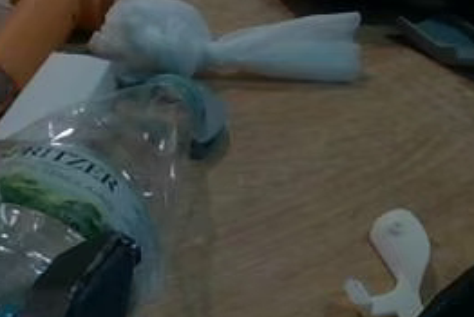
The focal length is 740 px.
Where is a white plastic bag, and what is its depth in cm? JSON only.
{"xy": [151, 33], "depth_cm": 37.4}
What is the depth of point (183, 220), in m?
0.309
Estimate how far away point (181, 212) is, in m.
0.313
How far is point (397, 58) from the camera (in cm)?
46.3
